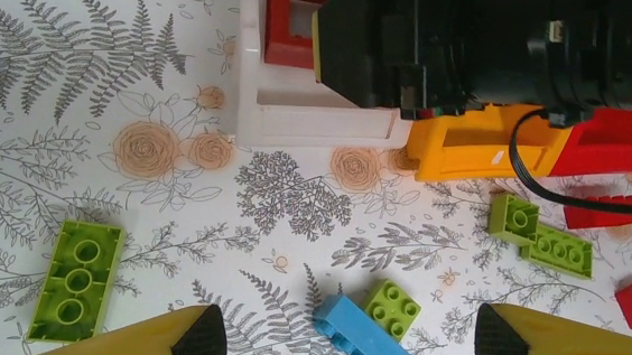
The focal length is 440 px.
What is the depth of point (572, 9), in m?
0.14
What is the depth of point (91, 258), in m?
0.24
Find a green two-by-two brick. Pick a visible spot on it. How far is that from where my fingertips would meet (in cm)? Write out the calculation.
Where the fingertips would meet: at (350, 325), depth ≈ 9.4 cm
Green two-by-two brick: at (392, 308), depth ≈ 29.0 cm
Ahead = object depth - fingertip depth = 29.0 - 9.4 = 19.6 cm
Right of the fingertips ≈ 3.2 cm
Down from the fingertips ≈ 6.1 cm
Distance = √(ahead² + right² + down²) = √(19.6² + 3.2² + 6.1²) = 20.8 cm
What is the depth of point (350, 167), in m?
0.33
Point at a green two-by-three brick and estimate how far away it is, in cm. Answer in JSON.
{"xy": [75, 277], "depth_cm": 24.1}
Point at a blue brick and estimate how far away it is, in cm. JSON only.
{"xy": [361, 338], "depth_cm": 26.6}
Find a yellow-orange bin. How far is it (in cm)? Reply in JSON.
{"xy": [473, 148], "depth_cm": 31.7}
